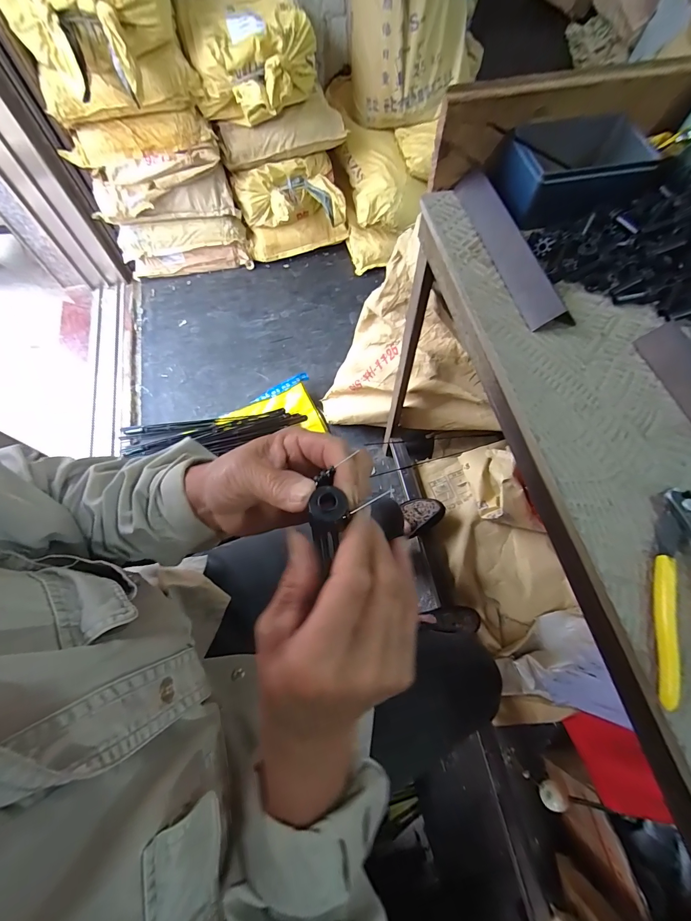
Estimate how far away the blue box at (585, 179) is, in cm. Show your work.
Endpoints: (496, 192), (644, 136)
Physical size ≈ 18.7 cm
Apparent size = √((644 - 496)² + (192 - 136)²) = 158 px
Focal length ≈ 370 px
Distance = focal length · physical size / apparent size = 370 · 18.7 / 158 = 43.8 cm
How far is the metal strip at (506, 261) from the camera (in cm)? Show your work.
Endpoints: (464, 178), (550, 323)
Physical size ≈ 19.4 cm
Apparent size = √((550 - 464)² + (323 - 178)²) = 169 px
Distance = focal length · physical size / apparent size = 370 · 19.4 / 169 = 42.5 cm
